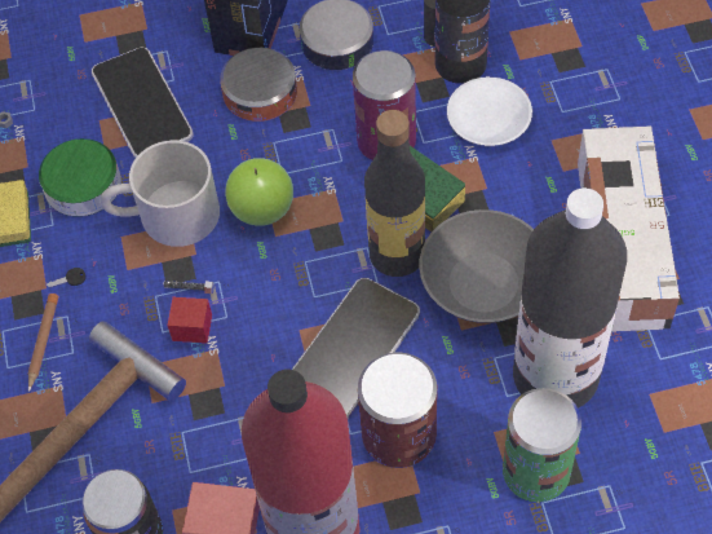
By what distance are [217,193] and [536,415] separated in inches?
18.81

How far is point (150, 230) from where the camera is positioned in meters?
1.542

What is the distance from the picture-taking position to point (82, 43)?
1.701 meters

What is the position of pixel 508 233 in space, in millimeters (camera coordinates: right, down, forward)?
(161, -35, 1513)

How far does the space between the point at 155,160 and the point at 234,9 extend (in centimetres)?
20.1

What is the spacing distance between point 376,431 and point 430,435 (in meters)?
0.062

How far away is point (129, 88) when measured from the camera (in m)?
1.653

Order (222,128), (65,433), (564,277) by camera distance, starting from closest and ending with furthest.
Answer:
(564,277), (65,433), (222,128)

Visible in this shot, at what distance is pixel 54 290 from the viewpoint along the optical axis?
152.8 cm

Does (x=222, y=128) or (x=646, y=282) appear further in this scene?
(x=222, y=128)

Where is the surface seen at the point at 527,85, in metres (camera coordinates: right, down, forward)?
(0.196, -0.207, 1.641)

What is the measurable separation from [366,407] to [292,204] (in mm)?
327

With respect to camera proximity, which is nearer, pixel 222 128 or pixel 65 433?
pixel 65 433

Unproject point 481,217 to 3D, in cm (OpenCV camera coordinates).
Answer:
(13.2, -5.2, 151.2)

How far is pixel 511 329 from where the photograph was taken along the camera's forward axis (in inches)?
58.28

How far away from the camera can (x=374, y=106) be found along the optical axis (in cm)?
150.4

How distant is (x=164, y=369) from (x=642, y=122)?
23.63 inches

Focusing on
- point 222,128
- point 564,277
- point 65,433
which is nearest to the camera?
point 564,277

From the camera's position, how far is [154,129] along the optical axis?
162.1cm

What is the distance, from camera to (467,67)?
1623mm

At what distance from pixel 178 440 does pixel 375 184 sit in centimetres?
32.1

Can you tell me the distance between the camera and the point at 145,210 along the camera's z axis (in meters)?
1.505
